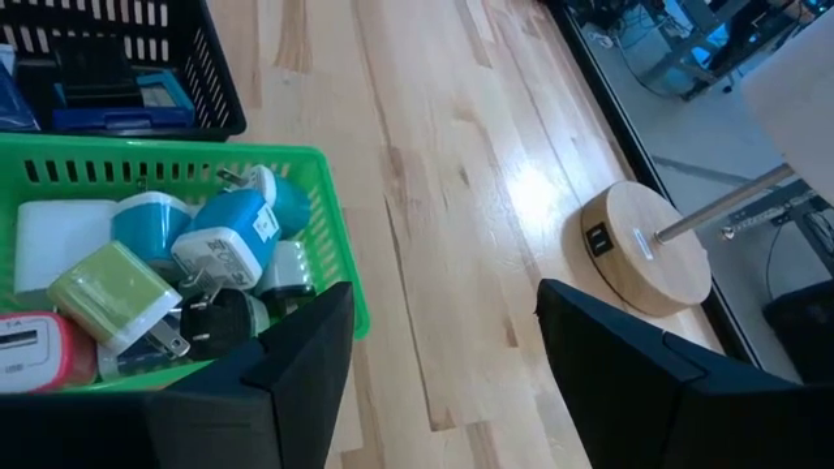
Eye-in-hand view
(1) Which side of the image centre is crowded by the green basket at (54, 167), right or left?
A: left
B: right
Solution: A
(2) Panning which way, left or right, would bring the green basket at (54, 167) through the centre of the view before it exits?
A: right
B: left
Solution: B
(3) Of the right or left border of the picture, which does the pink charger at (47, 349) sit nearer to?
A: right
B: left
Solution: B
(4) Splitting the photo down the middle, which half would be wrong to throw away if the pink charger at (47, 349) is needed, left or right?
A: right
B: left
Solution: B
